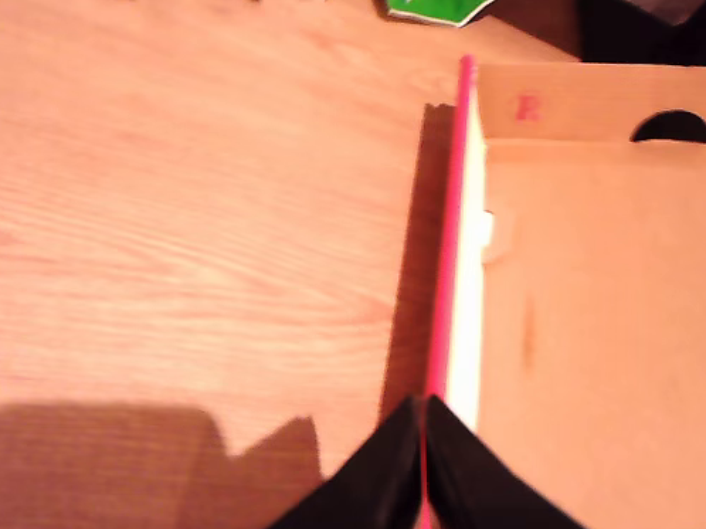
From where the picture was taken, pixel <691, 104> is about 12.7 inches away.
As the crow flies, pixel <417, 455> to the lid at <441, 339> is 4.3 inches.
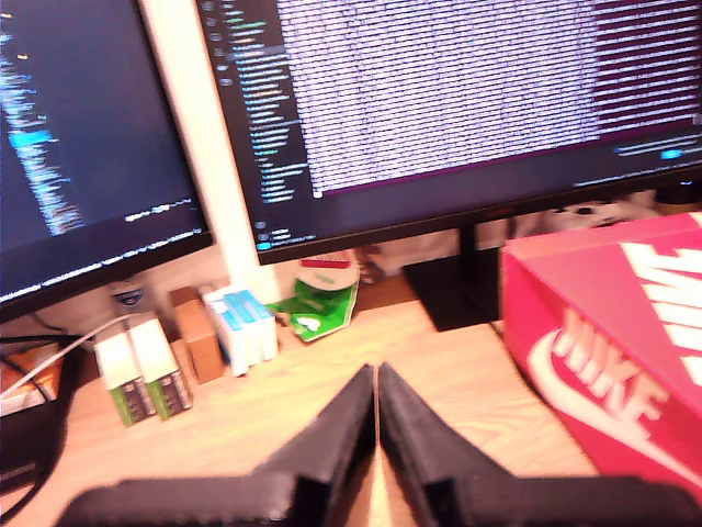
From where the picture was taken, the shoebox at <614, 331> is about 13.3 inches away.
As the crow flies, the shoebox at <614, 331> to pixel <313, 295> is 15.3 inches.
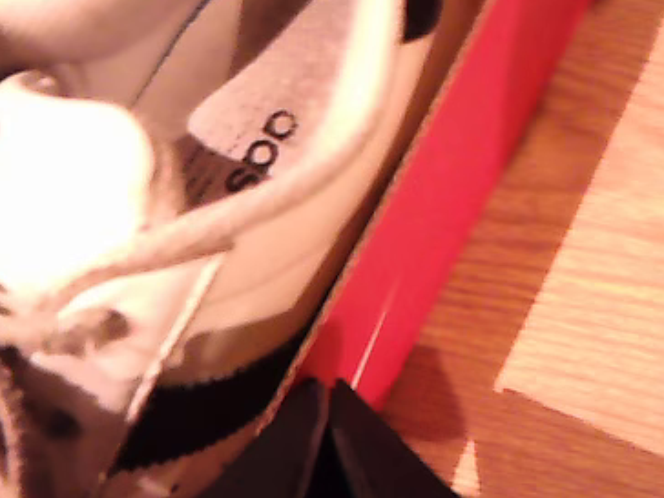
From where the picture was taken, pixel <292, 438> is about 4.3 inches away.
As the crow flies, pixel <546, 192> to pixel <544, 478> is 2.8 inches.
